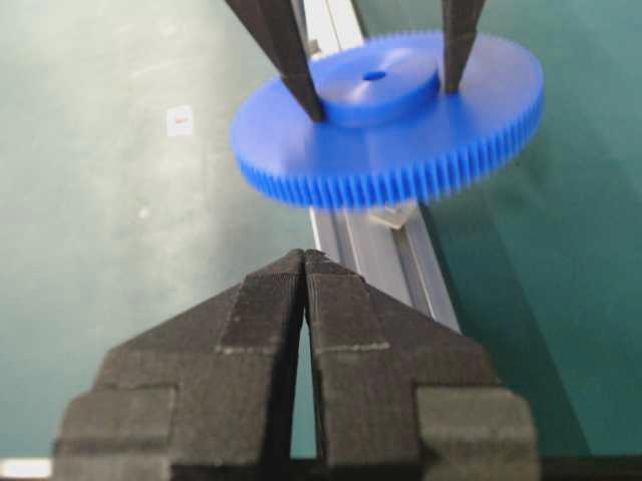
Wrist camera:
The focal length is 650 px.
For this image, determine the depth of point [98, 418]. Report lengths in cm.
~7.9 cm.

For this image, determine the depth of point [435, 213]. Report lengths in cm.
~38.0 cm.

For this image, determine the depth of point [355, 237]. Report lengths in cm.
~35.7 cm.

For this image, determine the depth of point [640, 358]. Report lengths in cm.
~30.9 cm.

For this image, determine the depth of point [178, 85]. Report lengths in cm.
~48.8 cm.

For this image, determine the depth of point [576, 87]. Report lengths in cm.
~43.4 cm.

